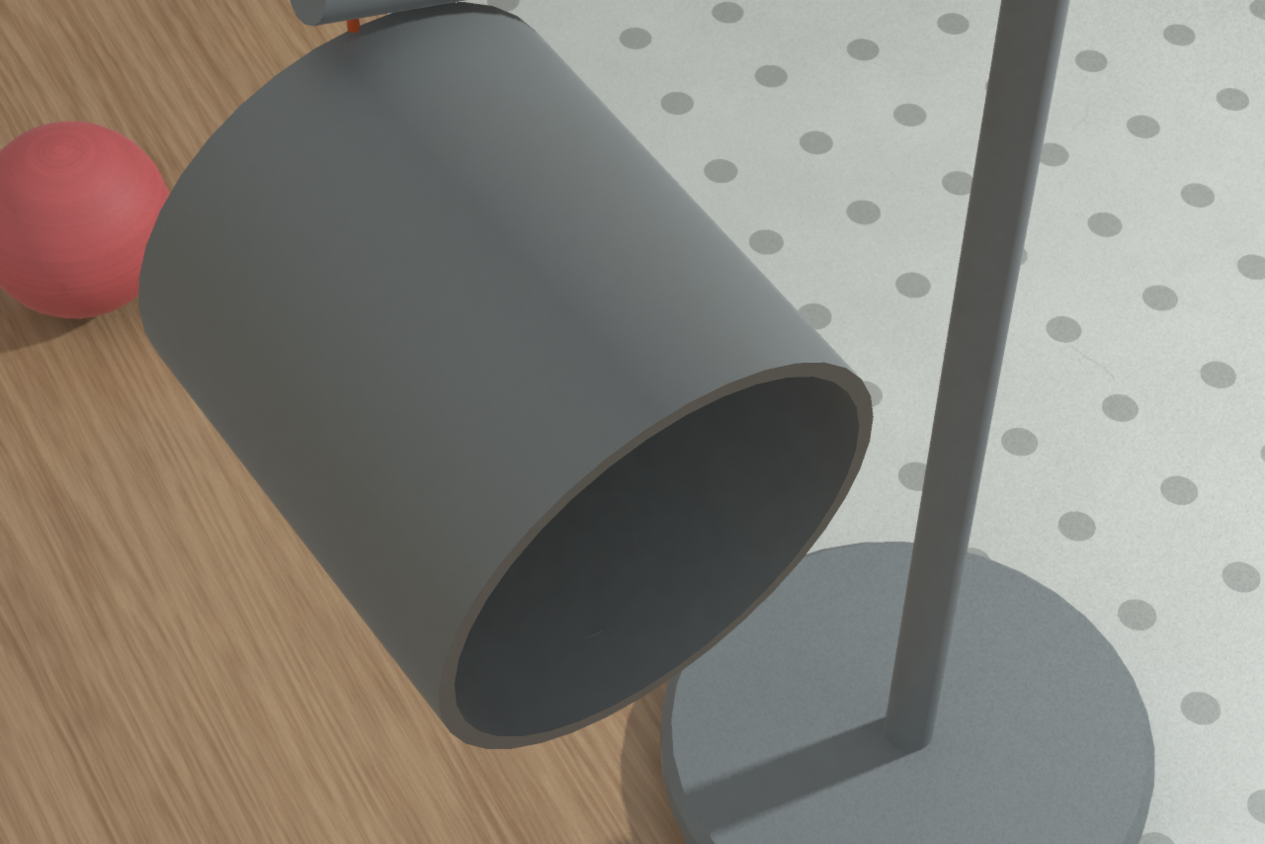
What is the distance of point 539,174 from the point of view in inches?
16.84

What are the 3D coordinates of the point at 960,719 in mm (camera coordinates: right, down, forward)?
(94, 85, 782)

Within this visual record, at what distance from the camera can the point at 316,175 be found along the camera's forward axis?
1.410 ft

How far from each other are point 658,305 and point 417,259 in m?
0.038

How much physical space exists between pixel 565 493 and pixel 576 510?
0.090 m

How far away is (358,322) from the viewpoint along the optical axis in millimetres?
420

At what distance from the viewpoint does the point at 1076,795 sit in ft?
2.514

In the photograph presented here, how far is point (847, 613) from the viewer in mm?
806

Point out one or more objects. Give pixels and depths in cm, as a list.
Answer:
- ball (75, 217): 84.7 cm

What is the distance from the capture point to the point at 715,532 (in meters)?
0.480

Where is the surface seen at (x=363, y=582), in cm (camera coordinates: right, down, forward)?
(-4.2, 2.5, 42.8)

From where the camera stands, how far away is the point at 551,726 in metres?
0.459

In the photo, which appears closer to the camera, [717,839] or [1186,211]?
[717,839]

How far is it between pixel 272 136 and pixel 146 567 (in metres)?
0.414

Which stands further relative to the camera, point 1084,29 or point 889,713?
point 1084,29

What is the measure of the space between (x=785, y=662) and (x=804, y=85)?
262mm

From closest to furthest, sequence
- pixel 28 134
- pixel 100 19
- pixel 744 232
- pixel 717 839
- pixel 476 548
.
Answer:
1. pixel 476 548
2. pixel 717 839
3. pixel 28 134
4. pixel 744 232
5. pixel 100 19

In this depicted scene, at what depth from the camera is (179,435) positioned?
863mm
